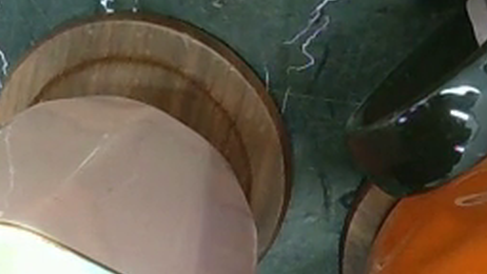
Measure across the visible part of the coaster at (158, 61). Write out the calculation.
Physical size ≈ 7.9 cm
Edges: (33, 47), (292, 172)
Apparent size = √((292 − 33)² + (172 − 47)²) = 288 px
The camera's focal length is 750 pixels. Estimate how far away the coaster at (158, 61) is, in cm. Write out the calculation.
Depth = focal length × physical size / apparent size = 750 × 7.9 / 288 = 20.6 cm
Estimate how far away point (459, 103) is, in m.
0.121
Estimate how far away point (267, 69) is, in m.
0.208
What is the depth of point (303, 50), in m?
0.205
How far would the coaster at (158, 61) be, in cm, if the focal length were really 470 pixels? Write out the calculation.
Depth = focal length × physical size / apparent size = 470 × 7.9 / 288 = 12.9 cm
